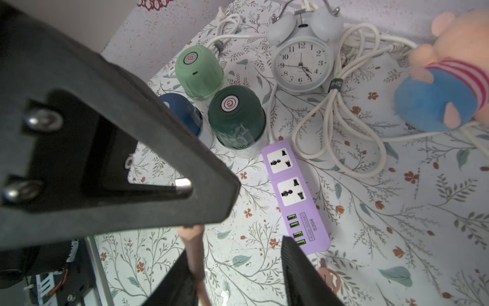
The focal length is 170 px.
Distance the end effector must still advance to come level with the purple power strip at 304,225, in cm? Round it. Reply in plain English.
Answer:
Depth-wise, along the approach, the purple power strip at 304,225 lies in front of the fingers by 11 cm.
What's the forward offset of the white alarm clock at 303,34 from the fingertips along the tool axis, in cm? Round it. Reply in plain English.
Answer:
Along the gripper's pointing direction, the white alarm clock at 303,34 lies ahead of the fingertips by 24 cm.
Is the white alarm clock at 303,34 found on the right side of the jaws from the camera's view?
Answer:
Yes
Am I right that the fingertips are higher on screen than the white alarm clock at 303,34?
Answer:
No.
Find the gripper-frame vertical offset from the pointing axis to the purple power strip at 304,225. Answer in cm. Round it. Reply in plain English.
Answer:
The gripper's vertical error to the purple power strip at 304,225, expressed in its own frame, is 10 cm down.
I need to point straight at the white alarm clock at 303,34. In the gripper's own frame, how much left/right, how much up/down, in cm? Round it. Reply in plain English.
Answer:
To line the gripper up with the white alarm clock at 303,34 in its own frame, it should move 9 cm right and 12 cm up.
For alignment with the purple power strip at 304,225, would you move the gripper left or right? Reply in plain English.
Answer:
The lateral correction needed for the purple power strip at 304,225 is to the right.
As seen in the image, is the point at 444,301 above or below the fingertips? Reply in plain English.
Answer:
The point at 444,301 appears below the fingertips in the image.
